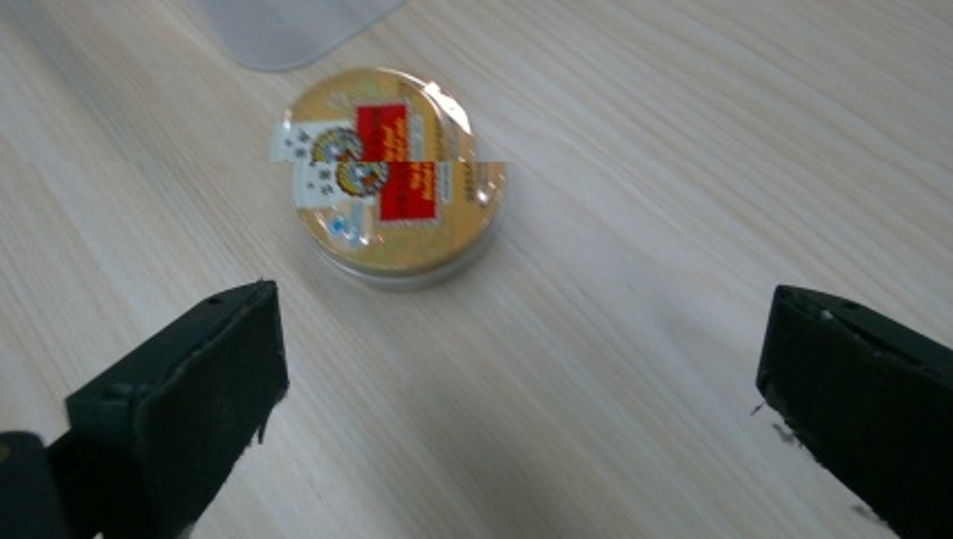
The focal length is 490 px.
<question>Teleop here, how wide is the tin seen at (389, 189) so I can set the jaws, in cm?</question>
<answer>Approximately 6.7cm</answer>
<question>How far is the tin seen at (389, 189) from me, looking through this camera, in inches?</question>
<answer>Approximately 6.4in</answer>
